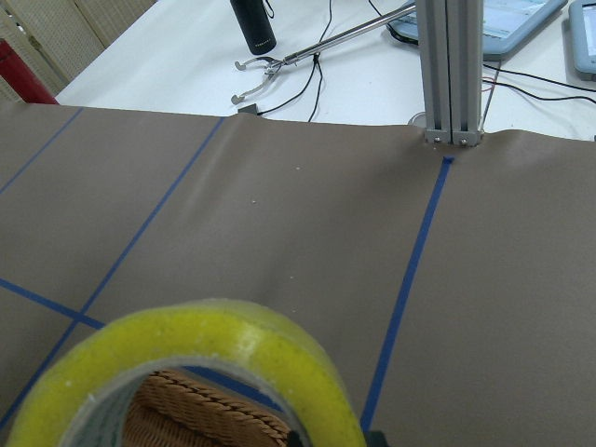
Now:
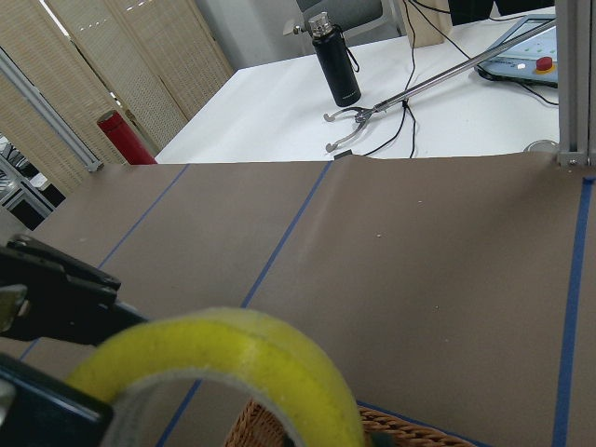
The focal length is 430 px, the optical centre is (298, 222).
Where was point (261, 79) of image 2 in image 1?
[179, 14]
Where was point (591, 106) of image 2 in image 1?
[452, 87]
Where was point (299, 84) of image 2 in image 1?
[217, 24]
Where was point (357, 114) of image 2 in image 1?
[267, 64]
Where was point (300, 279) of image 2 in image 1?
[173, 242]
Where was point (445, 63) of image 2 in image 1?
[362, 17]
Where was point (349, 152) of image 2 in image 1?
[253, 106]
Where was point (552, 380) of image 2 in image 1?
[374, 352]
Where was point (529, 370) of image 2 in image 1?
[357, 342]
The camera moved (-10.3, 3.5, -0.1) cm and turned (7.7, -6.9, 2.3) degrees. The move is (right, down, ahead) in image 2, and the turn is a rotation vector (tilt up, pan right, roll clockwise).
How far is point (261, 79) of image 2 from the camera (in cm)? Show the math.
Match in image 1: (179, 14)
Lens distortion: small
Corrected for the turn = (179, 14) rotated by (-7.7, 6.9, -2.3) degrees = (231, 89)
Parallax in x = 231 - 261 = -30 px
Pixels from centre = 231 - 298 = -67 px
Depth = (focal length · move right - pixels from centre · move ahead) / parallax = (430 · (-10.3) - (-67) · (-0.1)) / (-30) = (-4429 - 6.7) / (-30) = -4435.7 / (-30) = 147.9 cm
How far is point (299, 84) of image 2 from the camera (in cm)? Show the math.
Match in image 1: (217, 24)
Lens distortion: small
Corrected for the turn = (217, 24) rotated by (-7.7, 6.9, -2.3) degrees = (266, 95)
Parallax in x = 266 - 299 = -33 px
Pixels from centre = 266 - 298 = -32 px
Depth = (focal length · move right - pixels from centre · move ahead) / parallax = (430 · (-10.3) - (-32) · (-0.1)) / (-33) = (-4429 - 3.2) / (-33) = -4432.2 / (-33) = 134.3 cm
